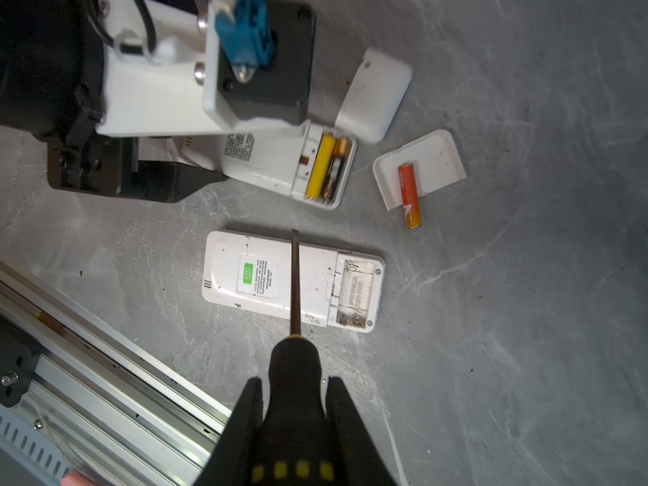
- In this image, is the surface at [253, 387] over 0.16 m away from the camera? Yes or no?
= no
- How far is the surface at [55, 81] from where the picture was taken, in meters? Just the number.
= 0.094
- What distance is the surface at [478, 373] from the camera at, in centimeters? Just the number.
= 22.0
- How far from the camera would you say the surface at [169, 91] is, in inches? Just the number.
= 4.3
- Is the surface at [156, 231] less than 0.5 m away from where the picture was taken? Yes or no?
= yes
